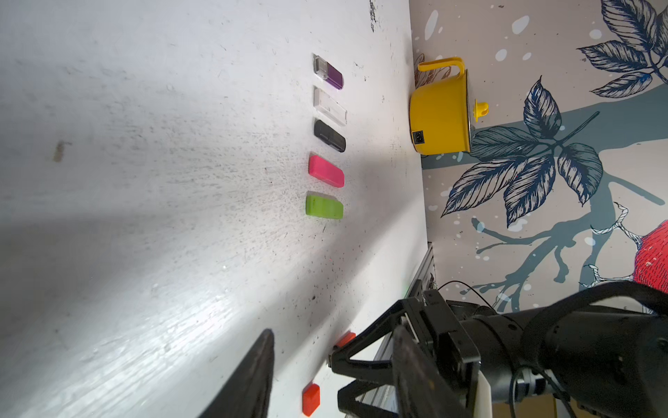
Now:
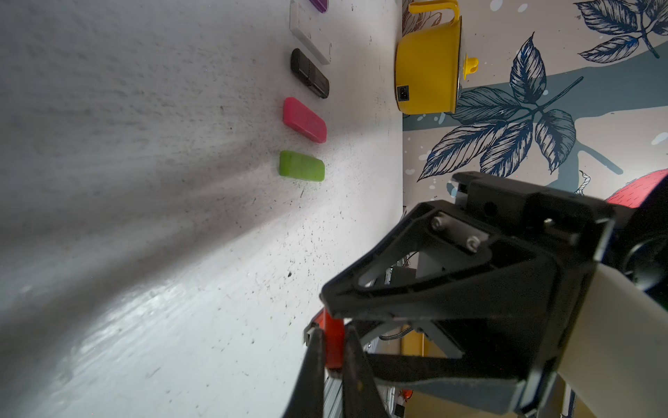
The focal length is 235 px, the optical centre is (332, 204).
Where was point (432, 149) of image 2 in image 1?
[453, 186]
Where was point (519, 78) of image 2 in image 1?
[533, 117]
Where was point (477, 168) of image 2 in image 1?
[501, 203]
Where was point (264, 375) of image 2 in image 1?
[291, 385]
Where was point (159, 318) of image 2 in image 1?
[219, 317]
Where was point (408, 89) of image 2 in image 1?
[423, 134]
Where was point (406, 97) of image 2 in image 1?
[422, 140]
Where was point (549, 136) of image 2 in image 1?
[573, 169]
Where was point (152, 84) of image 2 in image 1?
[225, 159]
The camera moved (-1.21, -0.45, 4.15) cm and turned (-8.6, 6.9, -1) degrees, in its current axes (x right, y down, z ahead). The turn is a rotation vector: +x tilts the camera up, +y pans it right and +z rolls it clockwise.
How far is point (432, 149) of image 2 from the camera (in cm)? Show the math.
Same point in image 1: (453, 186)
Lens distortion: small
Corrected for the turn = (453, 186) rotated by (8.6, -6.9, 1) degrees = (422, 154)
Parallax in x = 422 - 432 = -10 px
Pixels from centre = 422 - 332 = 90 px
Depth = (focal length * move right - pixels from centre * move ahead) / parallax = (235 * (-1.21) - 90 * 4.15) / (-10) = (-284.35 - 373.5) / (-10) = -657.85 / (-10) = 65.8 cm
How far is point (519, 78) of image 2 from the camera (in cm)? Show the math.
Same point in image 1: (533, 117)
Lens distortion: small, but non-square pixels can throw off triangulation
Estimated depth ~ 52.7 cm
